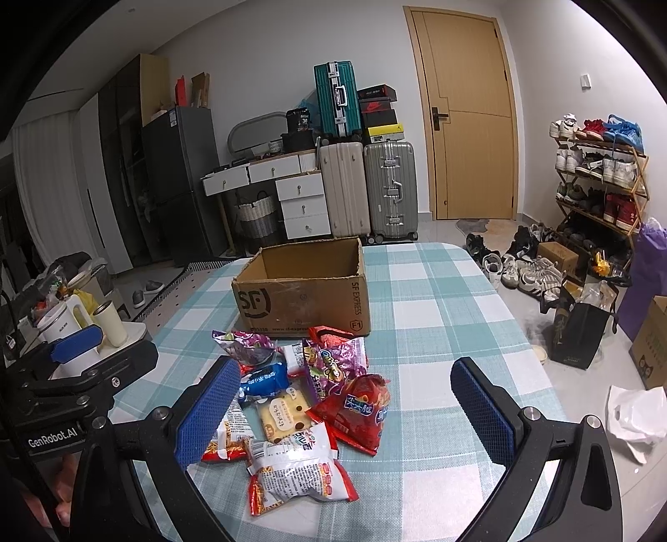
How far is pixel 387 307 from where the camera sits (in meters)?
0.490

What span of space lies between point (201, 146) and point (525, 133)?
12.209ft

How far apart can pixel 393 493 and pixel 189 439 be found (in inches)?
9.23

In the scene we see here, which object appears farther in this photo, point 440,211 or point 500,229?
point 440,211

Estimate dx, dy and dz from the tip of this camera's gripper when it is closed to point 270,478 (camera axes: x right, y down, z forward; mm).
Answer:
(-74, 146, 61)

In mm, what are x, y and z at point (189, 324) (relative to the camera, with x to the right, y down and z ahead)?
(-371, 84, 522)

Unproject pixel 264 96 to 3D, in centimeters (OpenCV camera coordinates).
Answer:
(-84.6, -200.0, 200.1)

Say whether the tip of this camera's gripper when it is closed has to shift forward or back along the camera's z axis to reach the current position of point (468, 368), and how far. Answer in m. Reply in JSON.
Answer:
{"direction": "back", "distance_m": 0.037}

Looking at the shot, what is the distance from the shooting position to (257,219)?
2.158m

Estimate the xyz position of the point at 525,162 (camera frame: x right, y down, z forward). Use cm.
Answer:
(227.9, -160.4, 237.1)

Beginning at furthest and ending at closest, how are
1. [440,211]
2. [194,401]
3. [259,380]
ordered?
[440,211] > [259,380] > [194,401]

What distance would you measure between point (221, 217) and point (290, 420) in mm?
2575

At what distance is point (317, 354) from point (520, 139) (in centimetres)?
351.6

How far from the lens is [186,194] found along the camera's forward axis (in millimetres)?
1962

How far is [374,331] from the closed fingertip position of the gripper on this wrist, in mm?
308

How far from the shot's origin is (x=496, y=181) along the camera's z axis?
255.0 cm

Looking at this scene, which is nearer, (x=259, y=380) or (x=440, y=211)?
(x=259, y=380)

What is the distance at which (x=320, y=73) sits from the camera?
1.523 metres

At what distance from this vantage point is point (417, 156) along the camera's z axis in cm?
244.8

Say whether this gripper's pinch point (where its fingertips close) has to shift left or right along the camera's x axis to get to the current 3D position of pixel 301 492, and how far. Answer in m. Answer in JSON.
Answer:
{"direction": "left", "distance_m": 0.044}

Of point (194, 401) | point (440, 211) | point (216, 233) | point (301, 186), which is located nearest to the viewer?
point (194, 401)

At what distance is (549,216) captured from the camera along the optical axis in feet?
6.860

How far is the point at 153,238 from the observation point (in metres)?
2.384

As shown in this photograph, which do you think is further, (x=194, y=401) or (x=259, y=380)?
(x=259, y=380)

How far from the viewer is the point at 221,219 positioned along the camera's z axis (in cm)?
237.1

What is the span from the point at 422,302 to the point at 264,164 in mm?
1926

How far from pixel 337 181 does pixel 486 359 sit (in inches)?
74.84
